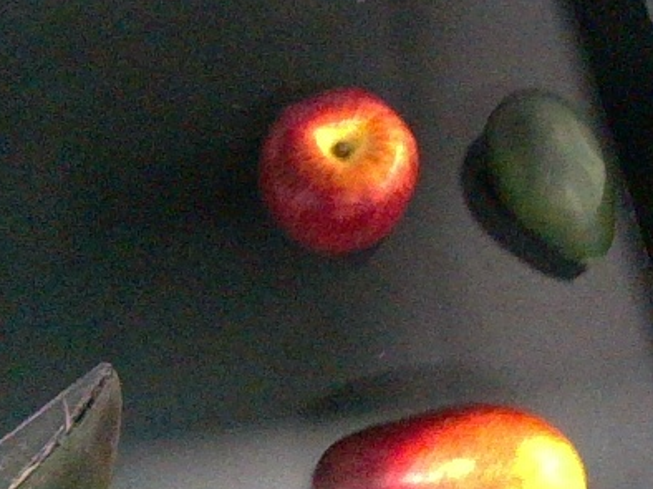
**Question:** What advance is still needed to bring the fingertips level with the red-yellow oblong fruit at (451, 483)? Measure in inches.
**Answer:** Roughly 4.4 inches ahead of the tips.

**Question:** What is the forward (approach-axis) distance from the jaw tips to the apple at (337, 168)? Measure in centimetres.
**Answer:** Around 21.1 centimetres forward.

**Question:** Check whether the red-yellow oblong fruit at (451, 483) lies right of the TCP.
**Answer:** Yes.

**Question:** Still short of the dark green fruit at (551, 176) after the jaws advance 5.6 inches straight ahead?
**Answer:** Yes.

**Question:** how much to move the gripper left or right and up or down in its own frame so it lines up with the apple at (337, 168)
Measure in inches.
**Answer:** The in-plane displacement from the gripper axis to the apple at (337, 168) amounts to 0.3 inches left and 2.1 inches down.

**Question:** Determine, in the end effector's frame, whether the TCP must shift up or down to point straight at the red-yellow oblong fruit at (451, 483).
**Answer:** It's down in the gripper's frame.

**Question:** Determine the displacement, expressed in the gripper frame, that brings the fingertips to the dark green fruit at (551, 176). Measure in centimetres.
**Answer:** Move 10.0 centimetres right, 6.8 centimetres down and 23.1 centimetres forward.

